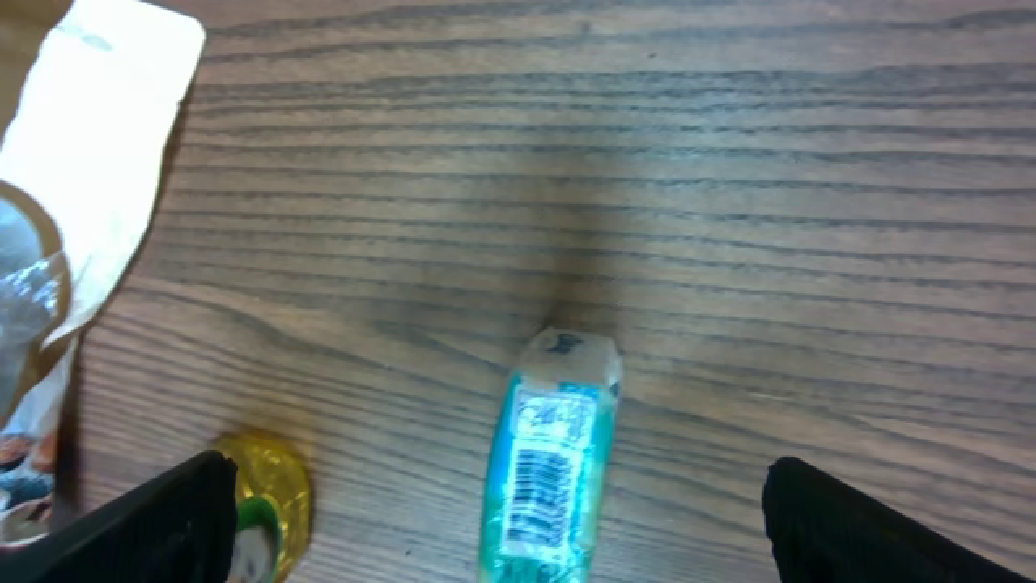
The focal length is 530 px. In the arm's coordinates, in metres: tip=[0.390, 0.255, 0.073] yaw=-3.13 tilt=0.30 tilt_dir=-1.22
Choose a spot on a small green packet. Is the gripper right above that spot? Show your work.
Small green packet: at (552, 442)
Spot straight below the gripper: (525, 424)
Error right in the picture ≈ 0.007 m
Error up in the picture ≈ -0.004 m
Picture right, in the arm's axes = (cos(yaw), sin(yaw)) = (cos(-3.13), sin(-3.13)) = (-1.000, -0.012)
Picture up, in the arm's axes = (-sin(yaw), cos(yaw)) = (0.012, -1.000)
Move = error right × picture right + error up × picture up = 0.007 × (-1.000, -0.012) + (-0.004) × (0.012, -1.000) = (-0.007, 0.004) m
Target = tip + move = (0.390, 0.255) + (-0.007, 0.004) = (0.383, 0.259) m
Length of the move = √((-0.007)² + 0.004²) = 0.008 m
Lined up (within 0.02 m)? 0.008 < 0.02, so yes
